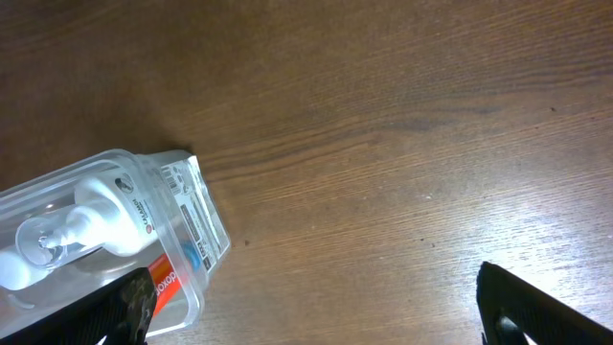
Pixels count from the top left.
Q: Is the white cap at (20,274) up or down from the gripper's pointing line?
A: down
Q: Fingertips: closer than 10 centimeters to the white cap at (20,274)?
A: no
